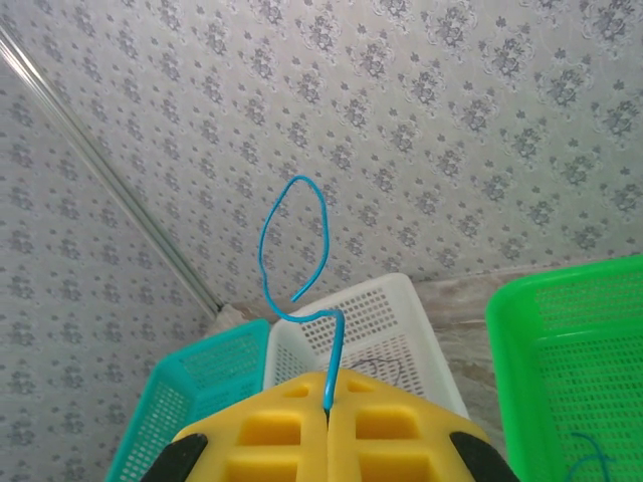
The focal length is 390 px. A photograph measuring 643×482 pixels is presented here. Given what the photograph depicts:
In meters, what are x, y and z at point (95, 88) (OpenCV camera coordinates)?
(-0.457, -0.308, 0.782)

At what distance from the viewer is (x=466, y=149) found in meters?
0.62

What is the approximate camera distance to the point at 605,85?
50.9 cm

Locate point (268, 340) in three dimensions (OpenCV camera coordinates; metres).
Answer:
(-0.094, 0.172, 0.680)

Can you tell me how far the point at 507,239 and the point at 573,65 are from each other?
0.29m

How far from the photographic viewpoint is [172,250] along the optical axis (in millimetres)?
1008

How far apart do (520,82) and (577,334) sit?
1.181 ft

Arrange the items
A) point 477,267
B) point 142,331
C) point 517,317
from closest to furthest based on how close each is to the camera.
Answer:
point 517,317 → point 477,267 → point 142,331

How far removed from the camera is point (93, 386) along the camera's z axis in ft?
2.66

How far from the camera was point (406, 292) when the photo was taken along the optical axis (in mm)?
644

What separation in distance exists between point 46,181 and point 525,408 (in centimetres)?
93.1

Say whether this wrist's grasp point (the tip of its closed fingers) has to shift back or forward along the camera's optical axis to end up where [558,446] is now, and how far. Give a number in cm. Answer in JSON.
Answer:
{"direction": "forward", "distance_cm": 35.6}

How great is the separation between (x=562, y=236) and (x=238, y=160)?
60.4 centimetres

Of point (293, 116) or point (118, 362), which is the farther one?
point (118, 362)

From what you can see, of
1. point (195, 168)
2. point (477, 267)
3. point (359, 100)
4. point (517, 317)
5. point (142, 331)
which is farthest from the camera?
point (142, 331)

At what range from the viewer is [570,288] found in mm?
523

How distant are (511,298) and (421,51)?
0.37m

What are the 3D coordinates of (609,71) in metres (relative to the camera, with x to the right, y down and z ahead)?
(0.368, -0.218, 0.498)

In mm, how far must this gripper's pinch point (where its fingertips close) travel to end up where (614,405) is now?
527

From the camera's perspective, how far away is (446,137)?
24.30 inches

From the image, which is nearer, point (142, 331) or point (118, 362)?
point (118, 362)

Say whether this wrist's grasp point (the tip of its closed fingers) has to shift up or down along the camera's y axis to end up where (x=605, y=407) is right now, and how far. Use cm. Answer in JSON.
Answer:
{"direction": "down", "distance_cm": 16.1}

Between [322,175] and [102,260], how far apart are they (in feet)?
1.75

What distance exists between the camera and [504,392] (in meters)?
0.43

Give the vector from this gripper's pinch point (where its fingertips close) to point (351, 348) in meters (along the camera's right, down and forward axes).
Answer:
(0.050, 0.160, 0.619)

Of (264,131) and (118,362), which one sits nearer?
(264,131)

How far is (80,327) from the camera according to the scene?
80.8cm
